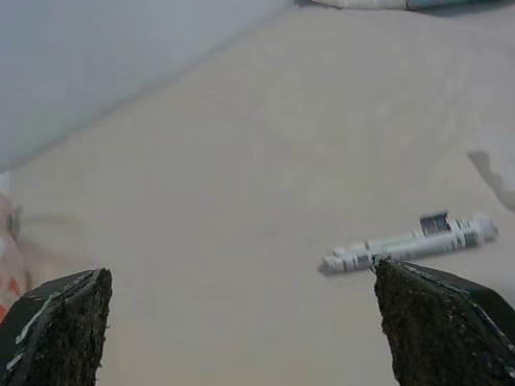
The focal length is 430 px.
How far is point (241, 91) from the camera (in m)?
0.786
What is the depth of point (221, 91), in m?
0.811
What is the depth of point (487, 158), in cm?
44.0
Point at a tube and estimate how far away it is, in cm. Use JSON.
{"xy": [408, 243], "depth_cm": 38.7}
